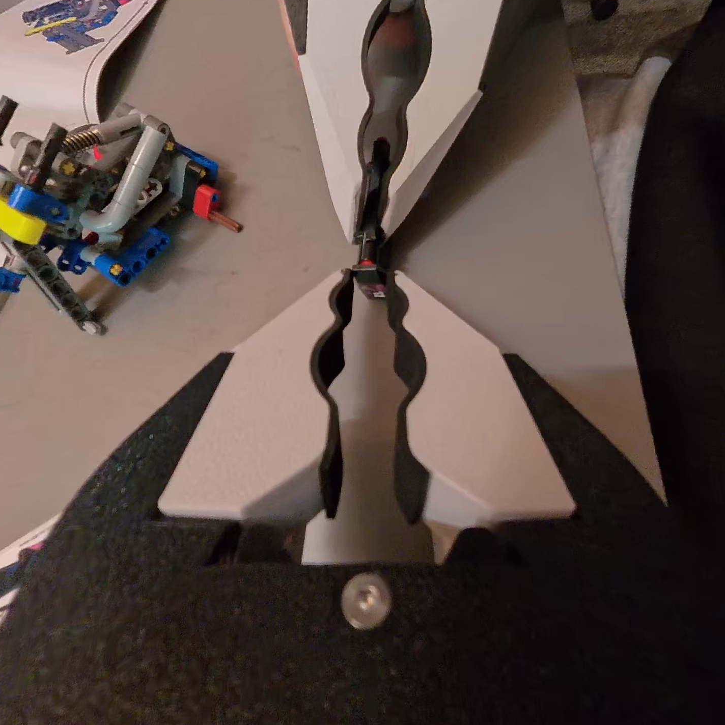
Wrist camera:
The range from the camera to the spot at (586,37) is 1.004 m.
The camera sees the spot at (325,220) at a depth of 0.184 m.
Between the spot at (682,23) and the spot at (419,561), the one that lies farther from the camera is the spot at (682,23).
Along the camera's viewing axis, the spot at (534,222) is 0.164 m out.
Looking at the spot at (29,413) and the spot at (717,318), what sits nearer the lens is the spot at (717,318).
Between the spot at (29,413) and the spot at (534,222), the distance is 0.234 m.
